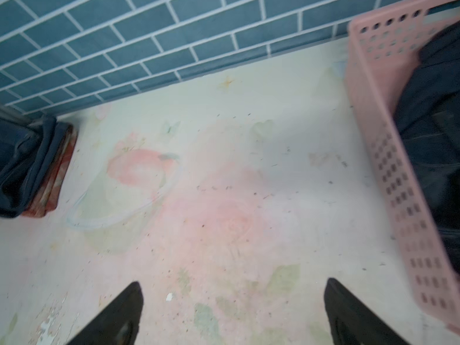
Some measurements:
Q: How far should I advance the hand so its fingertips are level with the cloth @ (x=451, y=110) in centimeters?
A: 16.3 cm
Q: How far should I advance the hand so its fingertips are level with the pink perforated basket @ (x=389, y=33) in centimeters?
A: 25.6 cm
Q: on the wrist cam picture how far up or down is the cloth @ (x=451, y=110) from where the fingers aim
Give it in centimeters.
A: up 5.1 cm
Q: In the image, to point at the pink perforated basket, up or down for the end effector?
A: up
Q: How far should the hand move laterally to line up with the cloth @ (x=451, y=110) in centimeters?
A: right 24.8 cm
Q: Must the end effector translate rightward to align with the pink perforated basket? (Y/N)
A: Y
